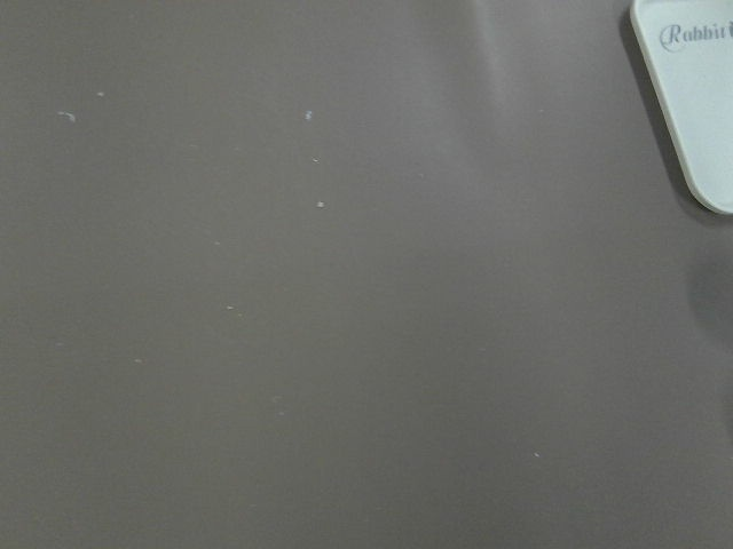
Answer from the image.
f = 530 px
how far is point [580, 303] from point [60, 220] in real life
~0.317 m
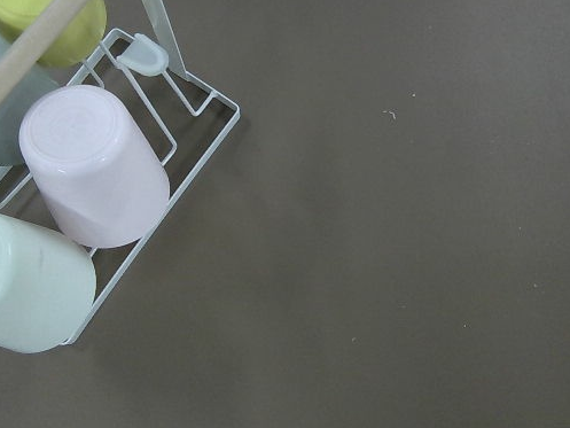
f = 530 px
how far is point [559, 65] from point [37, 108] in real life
~0.418 m
